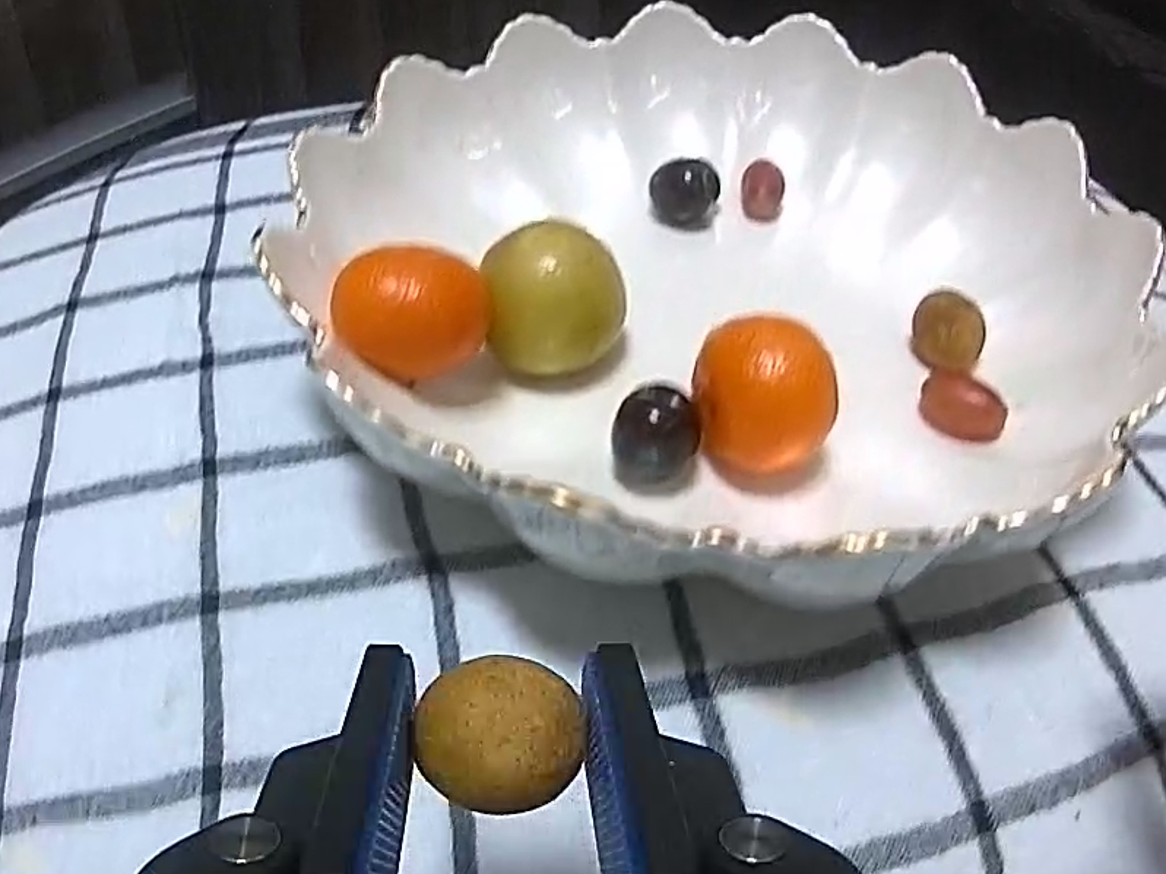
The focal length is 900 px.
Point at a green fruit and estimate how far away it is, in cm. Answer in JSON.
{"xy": [550, 301], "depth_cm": 26.3}
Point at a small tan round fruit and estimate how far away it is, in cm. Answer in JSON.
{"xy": [498, 737], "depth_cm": 10.9}
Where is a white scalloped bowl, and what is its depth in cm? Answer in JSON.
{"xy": [1017, 266], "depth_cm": 28.4}
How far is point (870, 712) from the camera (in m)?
0.206
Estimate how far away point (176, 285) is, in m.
0.343
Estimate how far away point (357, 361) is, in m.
0.243
